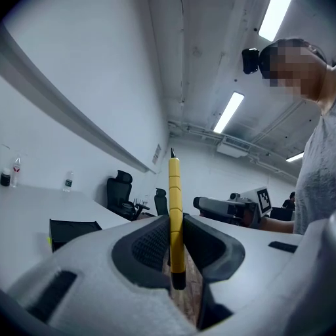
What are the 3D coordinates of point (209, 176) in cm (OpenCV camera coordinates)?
(144.0, 31.5, 330.9)

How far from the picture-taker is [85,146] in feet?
2.963

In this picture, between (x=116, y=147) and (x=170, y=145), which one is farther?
(x=170, y=145)

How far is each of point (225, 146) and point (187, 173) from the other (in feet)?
5.088

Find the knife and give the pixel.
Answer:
[174, 216]

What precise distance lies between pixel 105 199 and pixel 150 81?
82.92 inches

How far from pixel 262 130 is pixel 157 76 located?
3109mm

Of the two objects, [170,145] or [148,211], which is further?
[170,145]

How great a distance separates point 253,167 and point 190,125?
119.76 inches

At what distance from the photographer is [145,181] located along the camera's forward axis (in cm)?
297.9

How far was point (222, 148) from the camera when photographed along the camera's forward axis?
293.2 cm

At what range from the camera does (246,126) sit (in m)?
2.317

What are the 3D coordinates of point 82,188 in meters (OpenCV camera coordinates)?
(-1.031, 0.249, 0.993)

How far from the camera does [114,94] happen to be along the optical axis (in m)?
0.859

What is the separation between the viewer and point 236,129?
2.600 metres

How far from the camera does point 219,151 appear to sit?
320.4 cm

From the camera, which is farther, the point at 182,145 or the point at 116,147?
the point at 182,145

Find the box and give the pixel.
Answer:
[73, 229]

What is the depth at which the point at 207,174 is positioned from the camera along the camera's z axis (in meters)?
3.337
